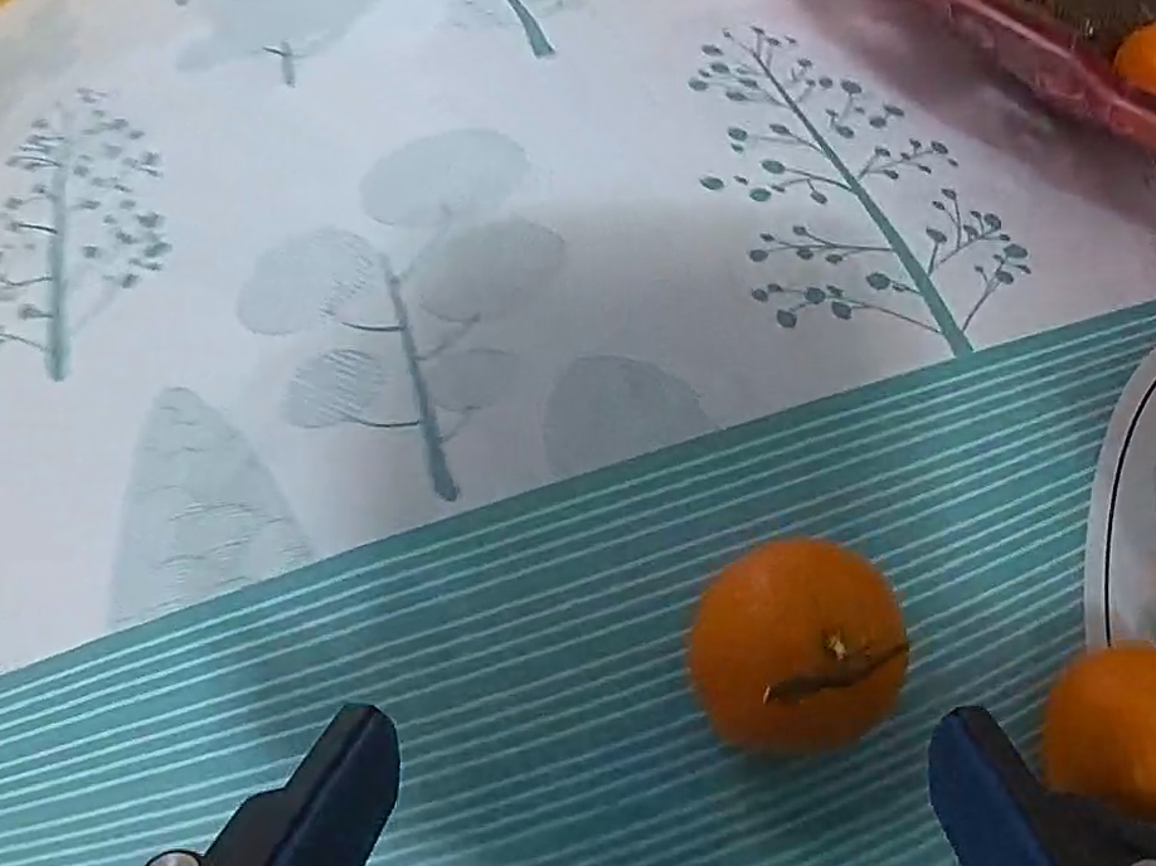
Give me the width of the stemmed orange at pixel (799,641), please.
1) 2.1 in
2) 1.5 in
2)

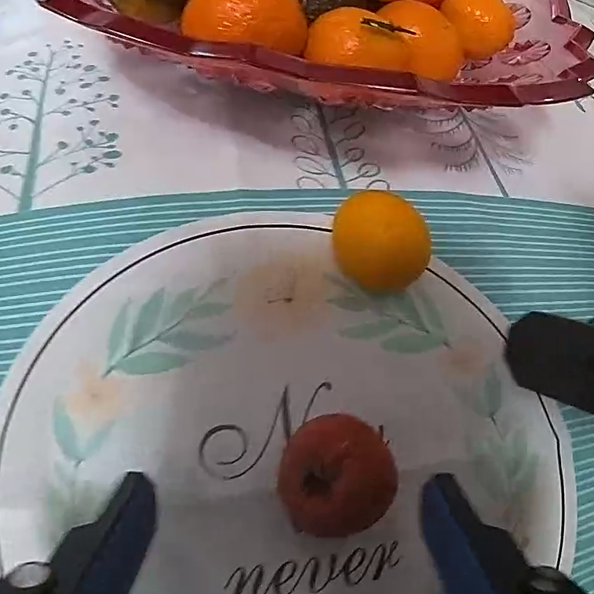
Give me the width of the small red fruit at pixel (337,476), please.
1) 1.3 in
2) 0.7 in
1)

